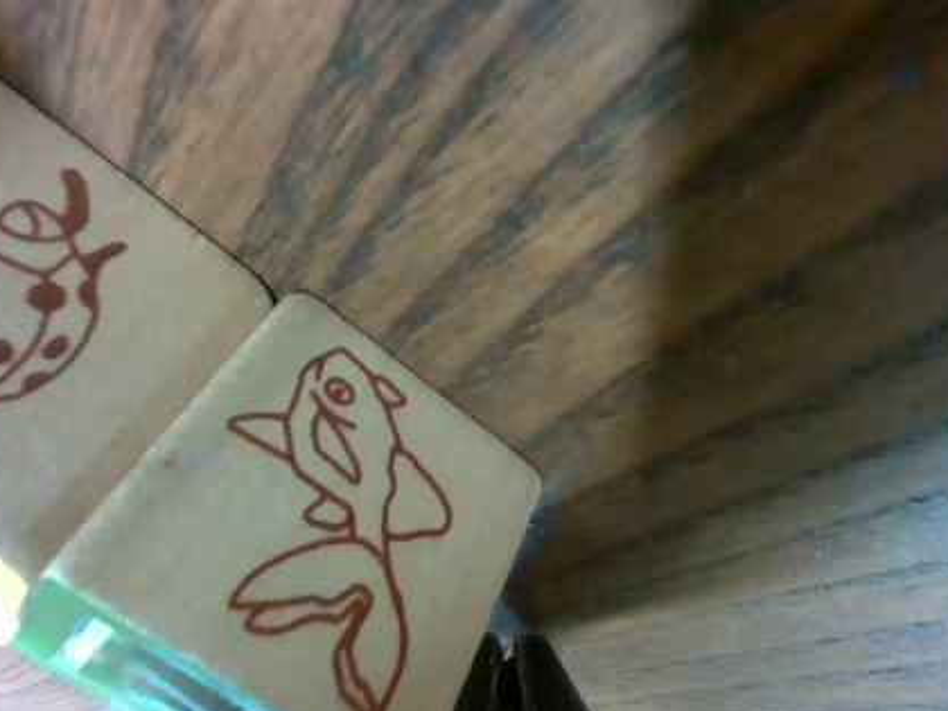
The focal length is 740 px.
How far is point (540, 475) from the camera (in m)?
0.07
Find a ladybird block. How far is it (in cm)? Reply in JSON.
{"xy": [19, 314], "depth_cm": 5.4}
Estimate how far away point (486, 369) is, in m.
0.06
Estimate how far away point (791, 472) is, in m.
0.06
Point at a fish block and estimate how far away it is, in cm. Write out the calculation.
Position in the image: (285, 563)
Edge pixels: (143, 462), (479, 639)
Apparent size = sqrt((479 - 143)**2 + (639 - 462)**2) = 380 px
Actual size ~ 3.0 cm
Depth = focal length * actual size / apparent size = 740 * 3.0 / 380 = 5.8 cm
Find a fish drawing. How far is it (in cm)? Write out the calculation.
Position in the image: (323, 583)
Edge pixels: (340, 348), (340, 700)
Apparent size = 700 - 348 = 352 px
Actual size ~ 2.8 cm
Depth = focal length * actual size / apparent size = 740 * 2.8 / 352 = 5.9 cm
